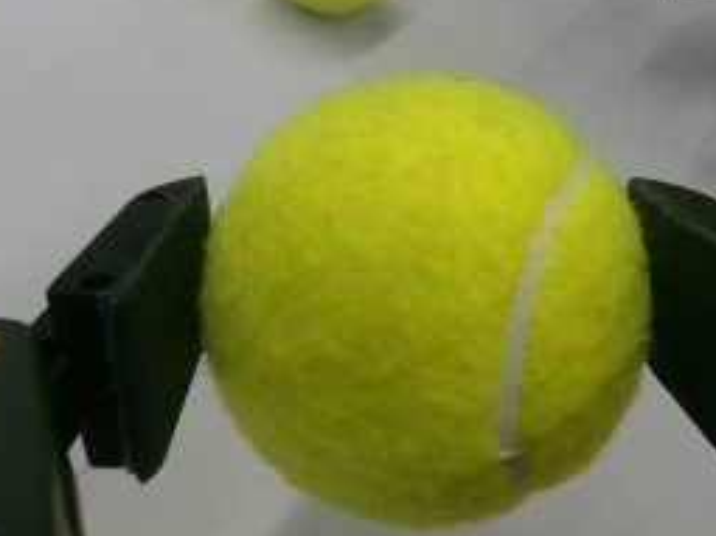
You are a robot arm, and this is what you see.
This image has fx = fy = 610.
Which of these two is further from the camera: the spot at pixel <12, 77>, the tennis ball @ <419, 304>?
The more distant is the spot at pixel <12, 77>.
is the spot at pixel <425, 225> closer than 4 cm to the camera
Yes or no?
No.
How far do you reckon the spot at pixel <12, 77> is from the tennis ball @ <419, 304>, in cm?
Looks like 24.5 cm.
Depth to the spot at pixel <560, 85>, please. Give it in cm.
30.2 cm.
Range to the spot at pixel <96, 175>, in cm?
22.7 cm.
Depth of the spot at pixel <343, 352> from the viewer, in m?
Its depth is about 0.079 m.
